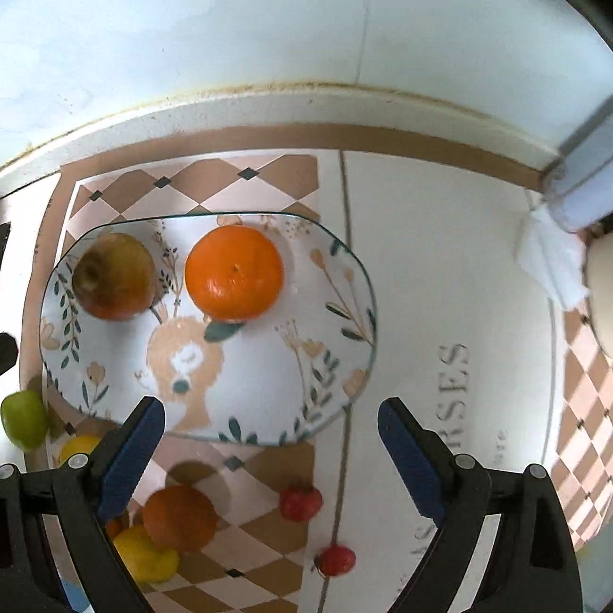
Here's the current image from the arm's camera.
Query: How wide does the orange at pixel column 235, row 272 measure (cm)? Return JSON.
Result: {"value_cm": 6.0}
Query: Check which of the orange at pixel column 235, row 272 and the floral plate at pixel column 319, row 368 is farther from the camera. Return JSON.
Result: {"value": "floral plate"}
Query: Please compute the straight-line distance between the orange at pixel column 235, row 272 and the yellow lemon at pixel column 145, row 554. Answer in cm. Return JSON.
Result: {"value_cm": 22.3}
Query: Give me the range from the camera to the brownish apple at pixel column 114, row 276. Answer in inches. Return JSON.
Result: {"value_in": 6.6}
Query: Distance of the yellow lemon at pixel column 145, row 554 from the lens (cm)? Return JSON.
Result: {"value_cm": 15.5}
